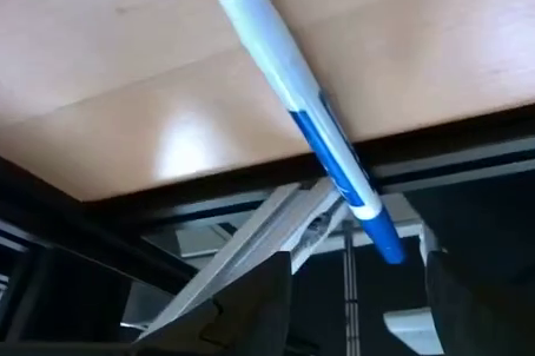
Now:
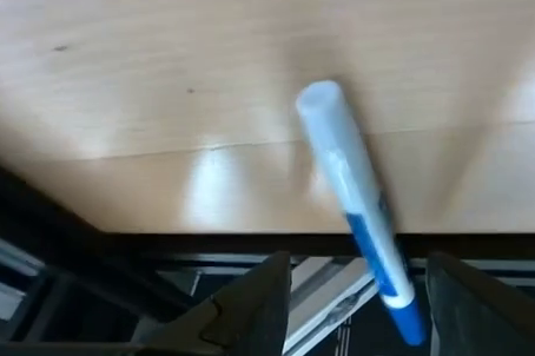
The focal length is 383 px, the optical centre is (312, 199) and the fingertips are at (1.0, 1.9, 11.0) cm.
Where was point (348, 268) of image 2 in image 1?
[313, 189]
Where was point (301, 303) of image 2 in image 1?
[271, 233]
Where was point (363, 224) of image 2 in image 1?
[309, 122]
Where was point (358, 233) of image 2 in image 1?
[309, 137]
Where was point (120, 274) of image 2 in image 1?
[109, 240]
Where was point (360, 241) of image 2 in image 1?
[314, 146]
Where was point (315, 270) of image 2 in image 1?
[282, 200]
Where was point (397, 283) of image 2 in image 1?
[361, 192]
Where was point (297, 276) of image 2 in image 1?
[266, 209]
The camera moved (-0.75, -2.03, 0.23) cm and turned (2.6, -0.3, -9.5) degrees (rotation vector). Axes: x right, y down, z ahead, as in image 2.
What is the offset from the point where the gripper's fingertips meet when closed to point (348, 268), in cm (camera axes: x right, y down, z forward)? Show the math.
Match in image 1: (313, 189)
Lens distortion: small
Corrected for the turn = (313, 189) rotated by (-2.6, 0.3, 9.5) degrees = (315, 207)
Parallax in y = 207 - 268 = -61 px
Pixels from centre = 207 - 199 = 8 px
Depth = (focal length * move down - pixels from centre * move ahead) / parallax = (383 * (-2.03) - 8 * 0.23) / (-61) = (-777.49 - 1.84) / (-61) = -779.33 / (-61) = 12.8 cm
Right of the camera = (x - centre x) * depth / focal length = (348 - 312) * 12.8 / 383 = 1.2 cm
Down from the camera = (y - centre y) * depth / focal length = (268 - 199) * 12.8 / 383 = 2.3 cm
Offset = (right, down, depth) - fingertips = (1.2, 2.3, 12.8) - (1.0, 1.9, 11.0) = (0.2, 0.4, 1.8) cm
Between the fingers? no
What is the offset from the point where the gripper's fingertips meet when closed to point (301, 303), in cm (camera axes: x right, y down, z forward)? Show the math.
Match in image 1: (271, 233)
Lens distortion: small
Corrected for the turn = (271, 233) rotated by (-2.6, 0.3, 9.5) degrees = (266, 243)
Parallax in y = 243 - 303 = -60 px
Pixels from centre = 243 - 199 = 44 px
Depth = (focal length * move down - pixels from centre * move ahead) / parallax = (383 * (-2.03) - 44 * 0.23) / (-60) = (-777.49 - 10.12) / (-60) = -787.61 / (-60) = 13.1 cm
Right of the camera = (x - centre x) * depth / focal length = (301 - 312) * 13.1 / 383 = -0.4 cm
Down from the camera = (y - centre y) * depth / focal length = (303 - 199) * 13.1 / 383 = 3.6 cm
Offset = (right, down, depth) - fingertips = (-0.4, 3.6, 13.1) - (1.0, 1.9, 11.0) = (-1.4, 1.7, 2.1) cm
Between the fingers? no
